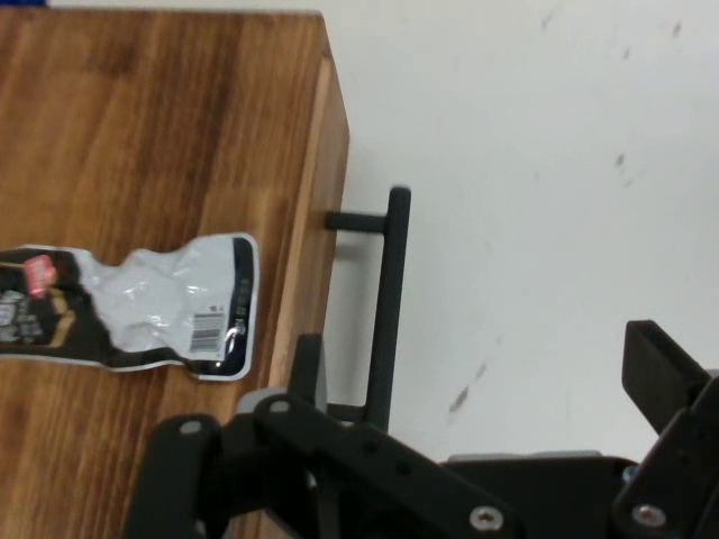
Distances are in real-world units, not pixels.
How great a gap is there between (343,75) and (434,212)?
5.95 inches

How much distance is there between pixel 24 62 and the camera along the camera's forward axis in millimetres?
443

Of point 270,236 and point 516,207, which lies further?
point 516,207

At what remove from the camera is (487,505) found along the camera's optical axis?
0.097 metres

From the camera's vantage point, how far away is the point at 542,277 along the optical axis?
48.8cm

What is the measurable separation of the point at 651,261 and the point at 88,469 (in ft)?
1.263

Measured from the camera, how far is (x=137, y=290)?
1.128 feet

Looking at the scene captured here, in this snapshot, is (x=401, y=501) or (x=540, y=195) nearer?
(x=401, y=501)

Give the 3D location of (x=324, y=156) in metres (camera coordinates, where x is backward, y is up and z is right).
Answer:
(-0.434, 0.072, -0.023)

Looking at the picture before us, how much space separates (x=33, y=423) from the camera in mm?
345

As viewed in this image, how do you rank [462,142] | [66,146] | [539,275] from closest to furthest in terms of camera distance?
[66,146]
[539,275]
[462,142]

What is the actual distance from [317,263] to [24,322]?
172mm

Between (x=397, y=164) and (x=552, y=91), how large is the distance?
0.139m

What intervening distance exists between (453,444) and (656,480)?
35.8 cm

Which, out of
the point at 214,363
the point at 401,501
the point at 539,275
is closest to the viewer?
the point at 401,501

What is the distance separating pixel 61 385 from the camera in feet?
1.150

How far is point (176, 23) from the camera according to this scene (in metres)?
0.442

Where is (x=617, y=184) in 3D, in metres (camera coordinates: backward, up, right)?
(-0.511, 0.063, 0.192)

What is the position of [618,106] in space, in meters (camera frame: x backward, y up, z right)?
(-0.538, 0.128, 0.203)

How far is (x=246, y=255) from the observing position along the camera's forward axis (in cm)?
35.2

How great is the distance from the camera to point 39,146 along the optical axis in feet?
1.363

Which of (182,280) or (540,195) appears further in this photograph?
(540,195)

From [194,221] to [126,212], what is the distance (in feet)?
0.137
